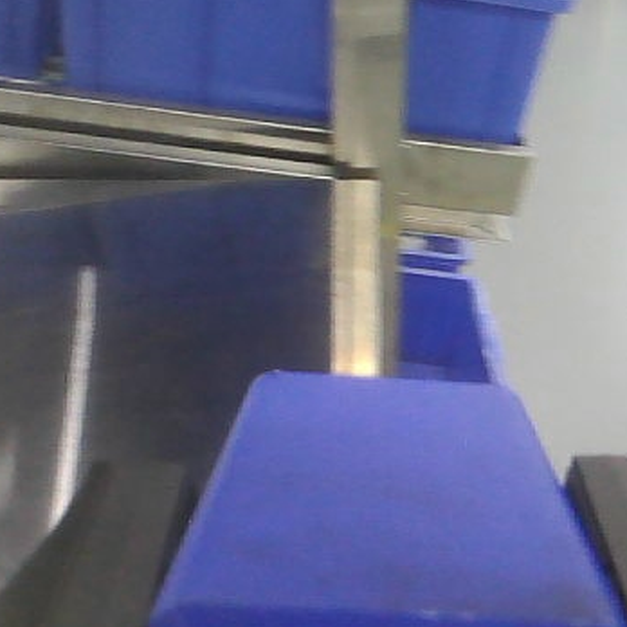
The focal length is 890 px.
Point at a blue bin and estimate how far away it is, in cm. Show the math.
Pixel: (386, 575)
Endpoints: (179, 555), (593, 555)
Apparent size = 593 - 179 = 414 px
Actual size ≈ 3.8 cm
Distance = focal length * actual size / apparent size = 890 * 3.8 / 414 = 8.2 cm
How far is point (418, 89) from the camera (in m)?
0.86
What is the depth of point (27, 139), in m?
0.78
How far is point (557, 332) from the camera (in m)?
2.08
